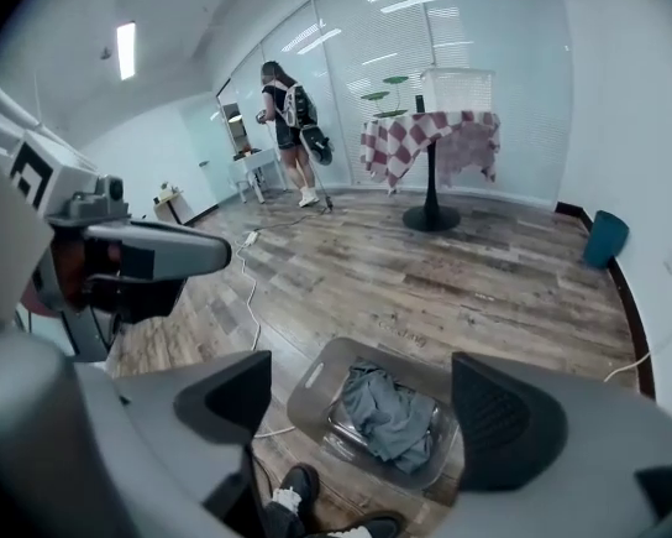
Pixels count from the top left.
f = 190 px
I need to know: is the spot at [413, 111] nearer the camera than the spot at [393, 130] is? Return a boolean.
False
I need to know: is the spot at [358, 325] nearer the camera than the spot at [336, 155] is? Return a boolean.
True
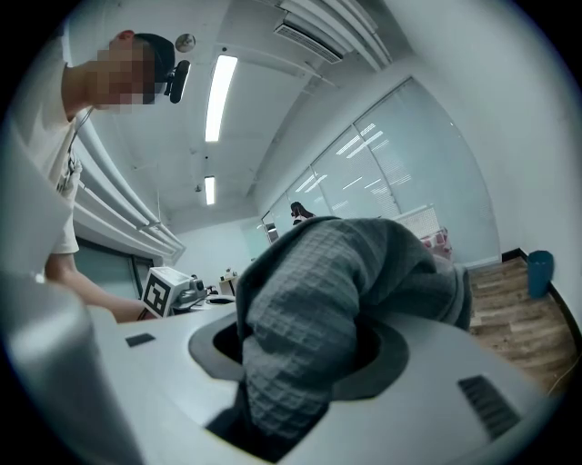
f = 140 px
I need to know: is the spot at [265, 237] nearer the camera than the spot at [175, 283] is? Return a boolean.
False
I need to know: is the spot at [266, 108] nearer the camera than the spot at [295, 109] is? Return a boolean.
True
